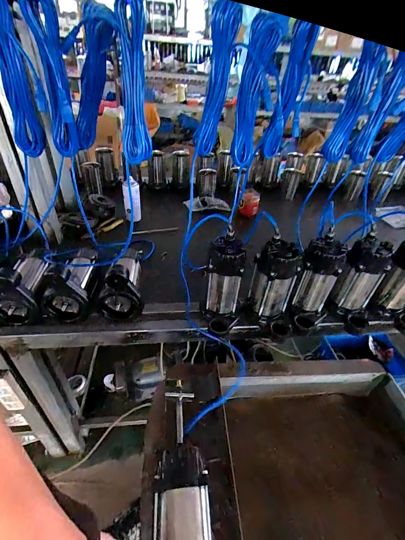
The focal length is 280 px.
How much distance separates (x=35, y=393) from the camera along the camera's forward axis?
33.12 inches

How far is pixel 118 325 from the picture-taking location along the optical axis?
2.432 feet

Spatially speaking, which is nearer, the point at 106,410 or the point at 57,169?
the point at 57,169

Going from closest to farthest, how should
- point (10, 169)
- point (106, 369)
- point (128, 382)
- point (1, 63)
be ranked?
point (1, 63) < point (10, 169) < point (128, 382) < point (106, 369)

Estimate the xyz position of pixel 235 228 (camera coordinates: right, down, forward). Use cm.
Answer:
(16.1, -20.4, 137.0)

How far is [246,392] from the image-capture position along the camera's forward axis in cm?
69.1

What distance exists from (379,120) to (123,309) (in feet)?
3.049

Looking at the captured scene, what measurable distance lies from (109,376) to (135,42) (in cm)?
129.6

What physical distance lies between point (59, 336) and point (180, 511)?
1.619 feet

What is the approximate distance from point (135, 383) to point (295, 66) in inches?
50.92

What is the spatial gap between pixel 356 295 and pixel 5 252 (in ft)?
3.552

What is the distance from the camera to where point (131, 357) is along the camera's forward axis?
149.6cm

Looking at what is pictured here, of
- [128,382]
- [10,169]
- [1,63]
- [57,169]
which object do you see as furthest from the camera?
[128,382]

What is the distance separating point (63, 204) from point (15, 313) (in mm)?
557

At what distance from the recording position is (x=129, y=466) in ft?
3.700

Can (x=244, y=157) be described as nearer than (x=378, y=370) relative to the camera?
No

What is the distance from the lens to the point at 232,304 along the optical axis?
0.735 meters

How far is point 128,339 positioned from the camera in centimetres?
74.7

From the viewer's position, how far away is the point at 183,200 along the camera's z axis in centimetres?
128.9

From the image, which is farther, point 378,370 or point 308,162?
point 308,162

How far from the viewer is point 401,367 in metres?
1.488

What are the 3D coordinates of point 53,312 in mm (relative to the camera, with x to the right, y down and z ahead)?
(-390, 112, 733)

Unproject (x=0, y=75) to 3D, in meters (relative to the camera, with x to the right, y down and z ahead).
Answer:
(-0.484, -0.466, 0.669)
